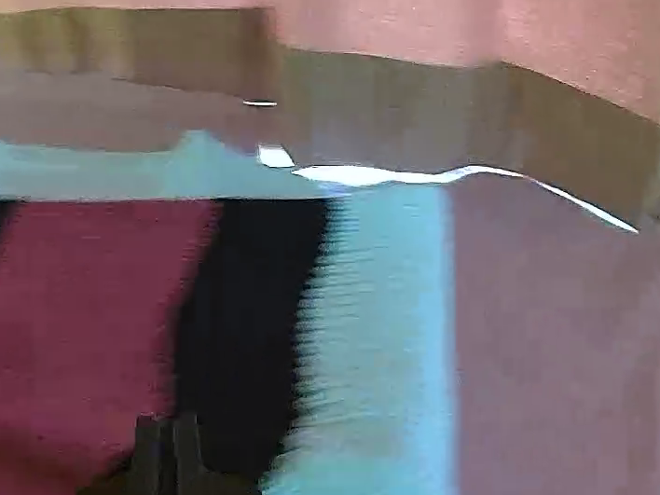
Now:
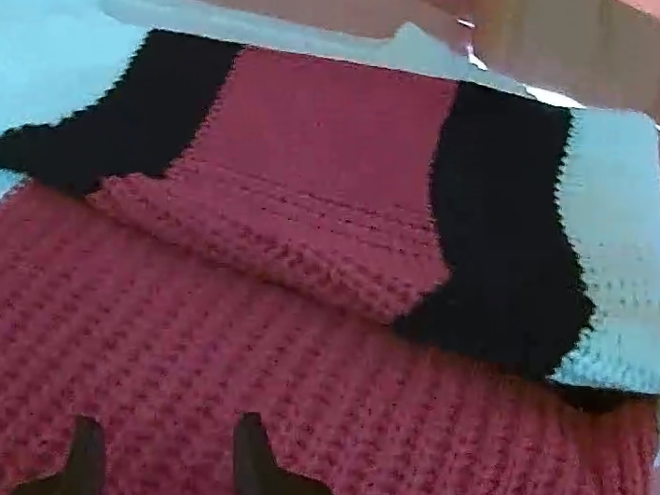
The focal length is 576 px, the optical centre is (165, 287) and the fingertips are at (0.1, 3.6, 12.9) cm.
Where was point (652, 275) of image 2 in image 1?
[384, 384]
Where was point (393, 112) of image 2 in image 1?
[151, 249]
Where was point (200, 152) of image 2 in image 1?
out of view
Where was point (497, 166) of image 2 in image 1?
[237, 290]
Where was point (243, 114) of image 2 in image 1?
[20, 277]
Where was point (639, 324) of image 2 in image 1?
[351, 448]
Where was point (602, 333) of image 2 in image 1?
[309, 465]
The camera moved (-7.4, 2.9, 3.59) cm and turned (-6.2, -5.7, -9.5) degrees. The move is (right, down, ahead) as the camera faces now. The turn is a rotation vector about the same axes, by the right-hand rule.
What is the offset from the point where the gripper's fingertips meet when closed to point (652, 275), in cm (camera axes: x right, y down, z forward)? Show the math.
Same point in image 1: (384, 384)
Lens distortion: too large to triangulate
Estimated depth ≈ 15.3 cm
Right of the camera ≈ 17.6 cm
Down from the camera ≈ -0.4 cm
From the fingertips = (right, down, depth) − fingertips = (17.6, -0.4, 15.3) − (0.1, 3.6, 12.9) = (17.5, -4.0, 2.4) cm
Is that point where the fingertips would close? no
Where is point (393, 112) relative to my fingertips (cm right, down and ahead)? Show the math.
Same point in image 1: (151, 249)
Lens distortion: too large to triangulate
Estimated depth ≈ 22.3 cm
Right of the camera ≈ 9.7 cm
Down from the camera ≈ -7.4 cm
From the fingertips = (right, down, depth) − fingertips = (9.7, -7.4, 22.3) − (0.1, 3.6, 12.9) = (9.6, -11.0, 9.4) cm
Is that point where the fingertips would close? no
